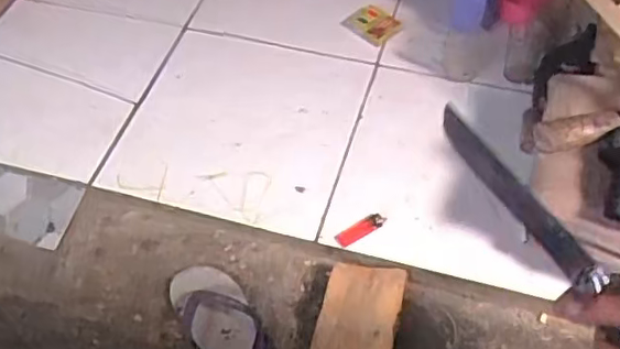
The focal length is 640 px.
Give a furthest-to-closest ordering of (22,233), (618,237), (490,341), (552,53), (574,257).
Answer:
1. (552,53)
2. (22,233)
3. (490,341)
4. (618,237)
5. (574,257)

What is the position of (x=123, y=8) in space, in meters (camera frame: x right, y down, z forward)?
(-0.352, -0.315, 1.209)

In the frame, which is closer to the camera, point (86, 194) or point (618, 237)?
point (618, 237)

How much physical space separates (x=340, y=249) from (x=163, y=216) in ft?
0.971

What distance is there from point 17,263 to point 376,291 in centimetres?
56.7

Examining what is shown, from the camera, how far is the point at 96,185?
104.0 cm

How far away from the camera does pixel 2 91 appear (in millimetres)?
1136

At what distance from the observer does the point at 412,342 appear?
93.8 cm

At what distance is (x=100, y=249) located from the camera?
1012mm

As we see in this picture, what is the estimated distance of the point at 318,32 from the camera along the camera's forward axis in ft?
3.912

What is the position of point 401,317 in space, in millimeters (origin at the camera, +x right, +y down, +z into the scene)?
(133, 208, 929)

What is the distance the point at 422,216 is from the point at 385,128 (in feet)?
0.600

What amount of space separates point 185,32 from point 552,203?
2.435 feet

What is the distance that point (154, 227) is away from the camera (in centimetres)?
104.8

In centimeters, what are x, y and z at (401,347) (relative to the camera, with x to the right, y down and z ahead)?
(13.3, 25.2, 93.3)

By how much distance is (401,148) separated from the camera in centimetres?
108.1

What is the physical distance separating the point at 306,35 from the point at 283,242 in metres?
0.412

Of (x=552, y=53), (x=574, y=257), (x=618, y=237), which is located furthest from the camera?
(x=552, y=53)

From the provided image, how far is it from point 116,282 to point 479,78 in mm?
710

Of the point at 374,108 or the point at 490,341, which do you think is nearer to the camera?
the point at 490,341

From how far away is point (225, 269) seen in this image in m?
1.004

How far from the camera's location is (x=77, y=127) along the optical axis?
1143 millimetres
